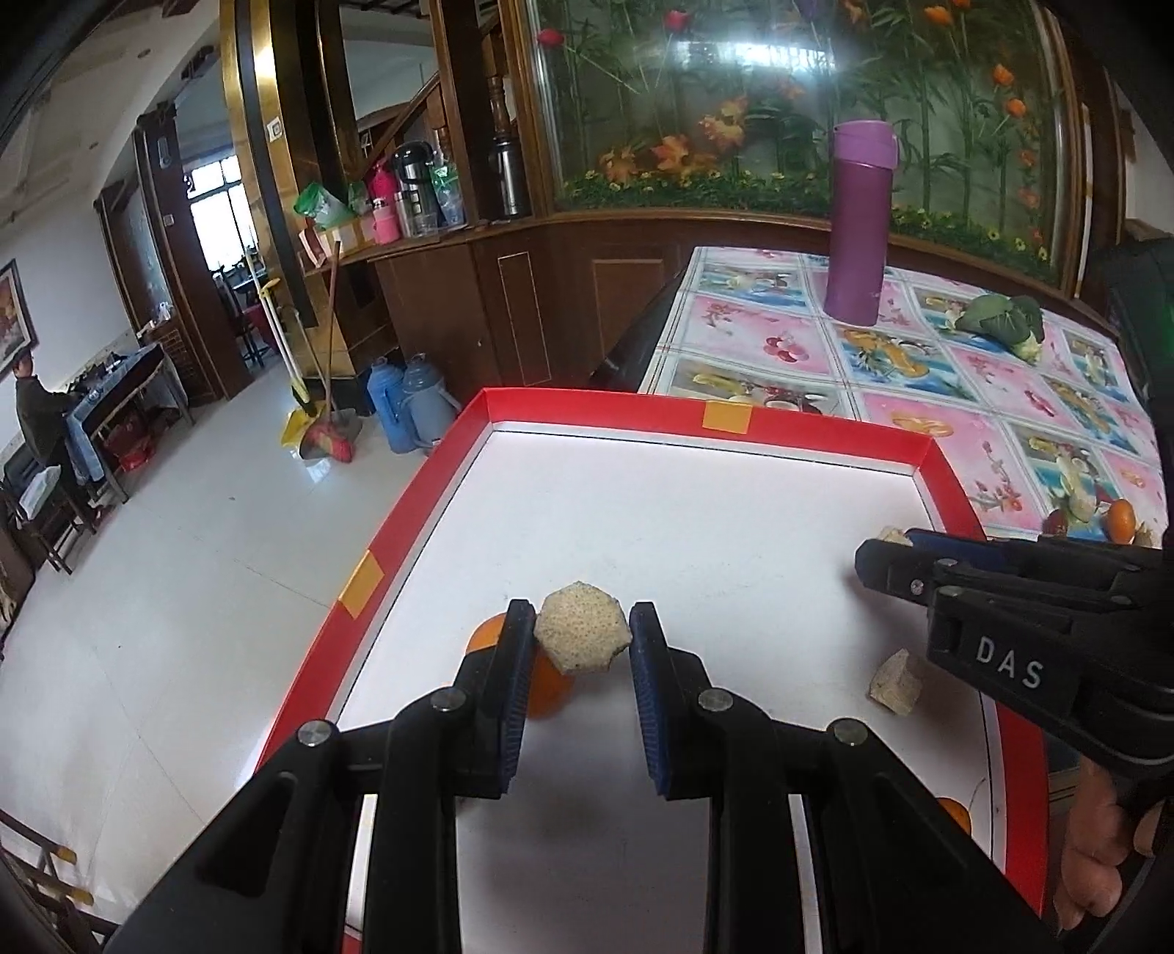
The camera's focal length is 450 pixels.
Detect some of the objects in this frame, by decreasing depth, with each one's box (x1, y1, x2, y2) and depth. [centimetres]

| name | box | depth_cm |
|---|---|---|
| black chair | [212, 272, 263, 368] | 269.8 |
| yellow dustpan | [249, 263, 321, 448] | 189.1 |
| broom | [305, 240, 354, 462] | 169.0 |
| blue plastic jug | [403, 354, 461, 451] | 147.7 |
| blue plastic jug | [367, 358, 420, 454] | 146.1 |
| pink thermos | [373, 198, 401, 244] | 132.1 |
| pink thermos | [368, 163, 398, 205] | 131.9 |
| purple thermos bottle | [825, 120, 898, 326] | 30.1 |
| white tray with red border | [262, 389, 1047, 954] | 19.4 |
| orange fruit | [465, 613, 574, 718] | 12.9 |

